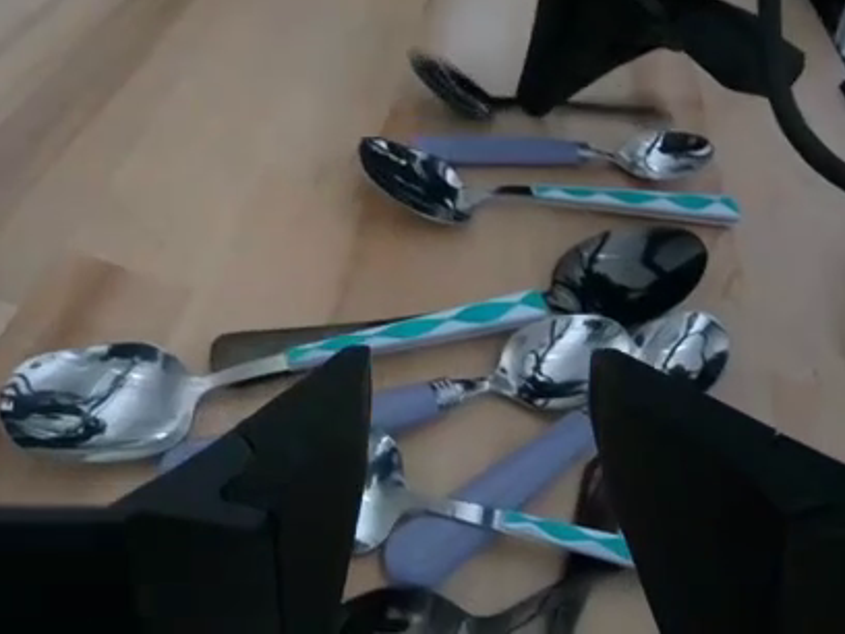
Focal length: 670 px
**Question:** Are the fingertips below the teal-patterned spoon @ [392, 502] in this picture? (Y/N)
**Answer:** N

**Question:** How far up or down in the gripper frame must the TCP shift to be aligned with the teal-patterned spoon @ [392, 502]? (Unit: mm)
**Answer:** 72 millimeters down

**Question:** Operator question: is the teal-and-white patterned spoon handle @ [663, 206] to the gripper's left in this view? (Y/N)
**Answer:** N

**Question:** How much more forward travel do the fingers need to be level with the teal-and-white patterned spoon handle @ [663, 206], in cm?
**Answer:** roughly 21 centimeters

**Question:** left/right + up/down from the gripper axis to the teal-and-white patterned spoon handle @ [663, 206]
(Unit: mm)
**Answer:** 101 millimeters right and 26 millimeters down

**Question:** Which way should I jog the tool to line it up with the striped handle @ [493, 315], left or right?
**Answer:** right

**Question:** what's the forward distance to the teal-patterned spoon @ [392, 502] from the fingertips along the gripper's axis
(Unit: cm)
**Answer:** roughly 6 centimeters

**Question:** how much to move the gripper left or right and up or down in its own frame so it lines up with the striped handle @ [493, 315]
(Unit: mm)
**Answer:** 13 millimeters right and 41 millimeters down

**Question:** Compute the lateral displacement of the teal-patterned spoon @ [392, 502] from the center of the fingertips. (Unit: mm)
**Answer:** 20 millimeters left

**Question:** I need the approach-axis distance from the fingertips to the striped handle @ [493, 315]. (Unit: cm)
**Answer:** roughly 12 centimeters

